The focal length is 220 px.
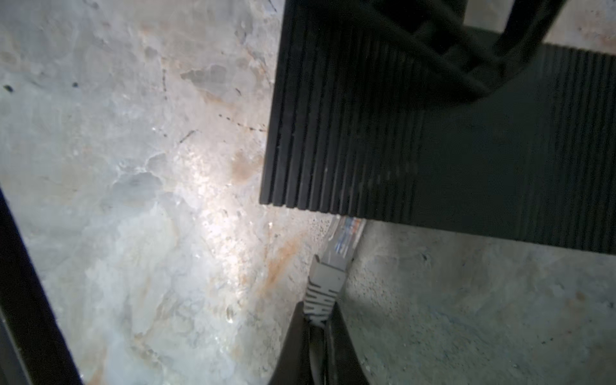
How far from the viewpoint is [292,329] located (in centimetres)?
7.5

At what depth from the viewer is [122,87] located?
9.2 cm

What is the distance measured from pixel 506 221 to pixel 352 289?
64 millimetres

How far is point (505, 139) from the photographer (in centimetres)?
7.8

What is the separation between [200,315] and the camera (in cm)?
9.6

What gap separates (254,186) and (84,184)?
0.072 metres

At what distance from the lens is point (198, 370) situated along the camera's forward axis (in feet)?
0.317

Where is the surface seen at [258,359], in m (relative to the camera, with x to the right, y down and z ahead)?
(-0.027, 0.072, 0.098)

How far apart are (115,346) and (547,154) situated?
189mm

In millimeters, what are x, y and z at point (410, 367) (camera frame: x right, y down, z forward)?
(44, 79, 102)

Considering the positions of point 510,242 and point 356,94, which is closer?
point 356,94

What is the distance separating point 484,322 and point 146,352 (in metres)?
0.156

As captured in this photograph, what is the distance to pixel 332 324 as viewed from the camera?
7.7 cm

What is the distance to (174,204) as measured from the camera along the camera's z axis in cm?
9.4

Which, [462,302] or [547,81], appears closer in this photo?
[547,81]

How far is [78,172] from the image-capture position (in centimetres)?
9.2

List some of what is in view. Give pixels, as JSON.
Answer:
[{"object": "grey plug", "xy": [328, 280]}]
